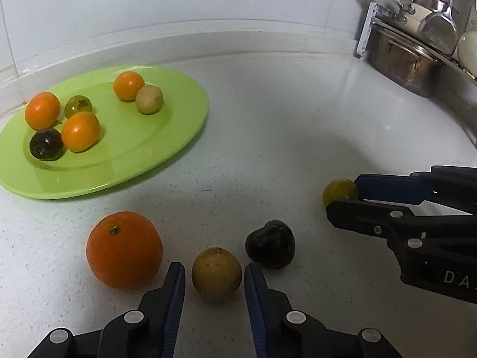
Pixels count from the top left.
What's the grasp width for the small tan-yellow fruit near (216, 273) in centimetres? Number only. 2.5
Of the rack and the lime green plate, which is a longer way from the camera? rack
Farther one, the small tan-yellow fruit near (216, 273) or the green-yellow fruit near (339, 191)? green-yellow fruit
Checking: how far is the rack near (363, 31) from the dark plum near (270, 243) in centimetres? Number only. 62.3
